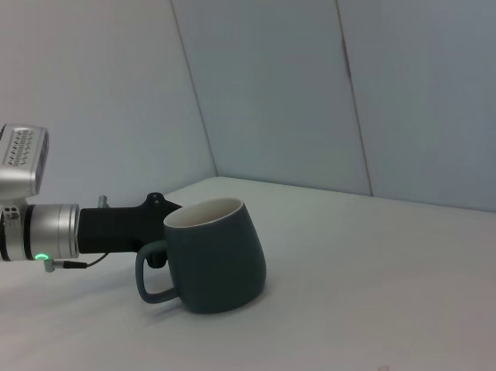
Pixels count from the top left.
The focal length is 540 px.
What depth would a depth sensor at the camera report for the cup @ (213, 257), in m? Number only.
0.494
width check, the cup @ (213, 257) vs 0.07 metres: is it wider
Yes.
